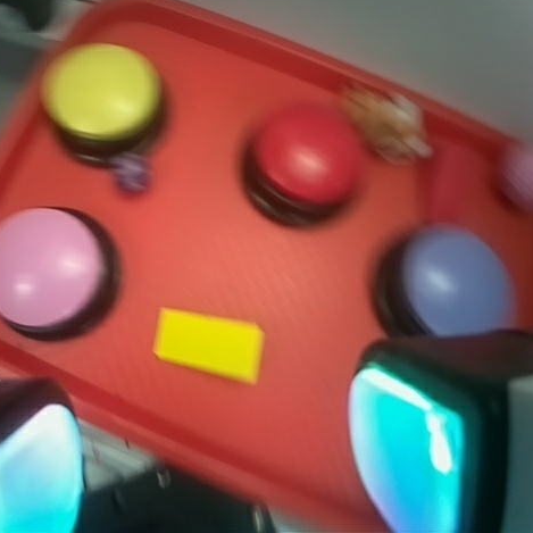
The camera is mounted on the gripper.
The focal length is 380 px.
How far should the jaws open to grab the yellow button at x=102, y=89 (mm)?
approx. 76 millimetres
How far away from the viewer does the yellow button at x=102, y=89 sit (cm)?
approx. 23.4 centimetres
